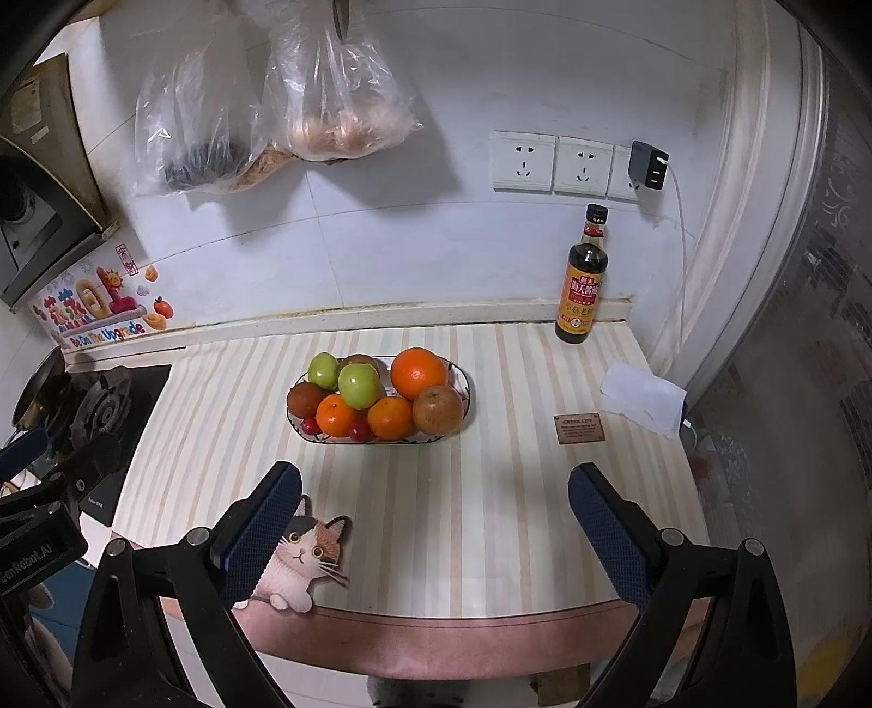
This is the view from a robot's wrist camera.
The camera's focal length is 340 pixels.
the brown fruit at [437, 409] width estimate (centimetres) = 6
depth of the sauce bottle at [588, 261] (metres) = 0.44
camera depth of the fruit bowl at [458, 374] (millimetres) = 498
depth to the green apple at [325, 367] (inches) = 19
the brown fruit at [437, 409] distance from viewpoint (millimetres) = 394
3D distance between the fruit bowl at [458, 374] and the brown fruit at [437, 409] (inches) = 5
